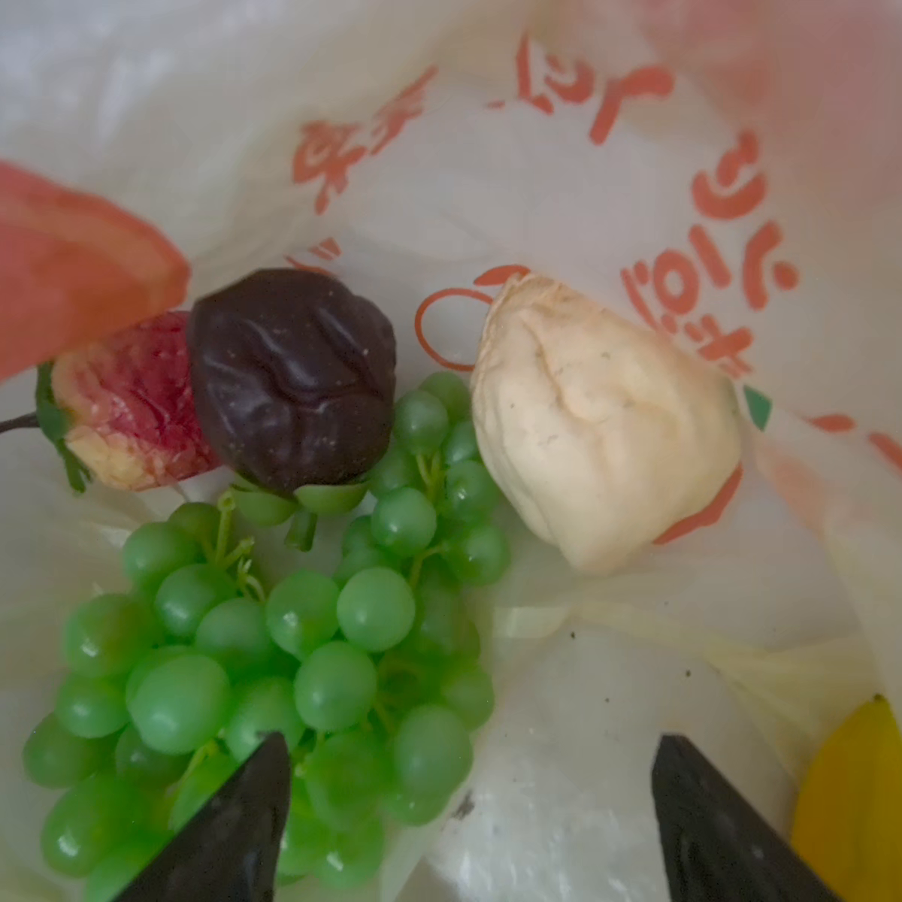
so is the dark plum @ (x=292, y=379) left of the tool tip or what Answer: Yes.
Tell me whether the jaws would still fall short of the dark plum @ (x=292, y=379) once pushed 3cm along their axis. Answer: Yes.
